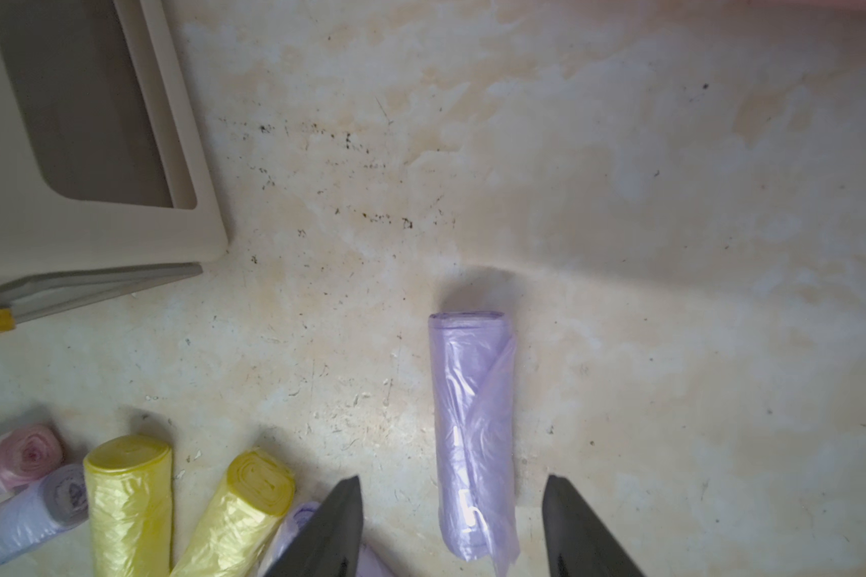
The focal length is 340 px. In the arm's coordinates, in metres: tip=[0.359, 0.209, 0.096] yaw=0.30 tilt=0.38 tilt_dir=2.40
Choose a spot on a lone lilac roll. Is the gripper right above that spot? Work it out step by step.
Lone lilac roll: pixel (472, 432)
Spot straight below the gripper: (480, 405)
Offset right in the picture ≈ -0.004 m
Offset up in the picture ≈ -0.011 m
Picture right, in the arm's axes = (cos(yaw), sin(yaw)) = (cos(0.30), sin(0.30)) = (0.955, 0.296)
Picture up, in the arm's axes = (-sin(yaw), cos(yaw)) = (-0.296, 0.955)
Move = offset right × picture right + offset up × picture up = -0.004 × (0.955, 0.296) + (-0.011) × (-0.296, 0.955) = (-0.001, -0.012) m
Goal = tip + move = (0.359, 0.209) + (-0.001, -0.012) = (0.358, 0.197) m
Length of the move = √((-0.001)² + (-0.012)²) = 0.012 m
Lined up (within 0.02 m)? 0.012 < 0.02, so yes
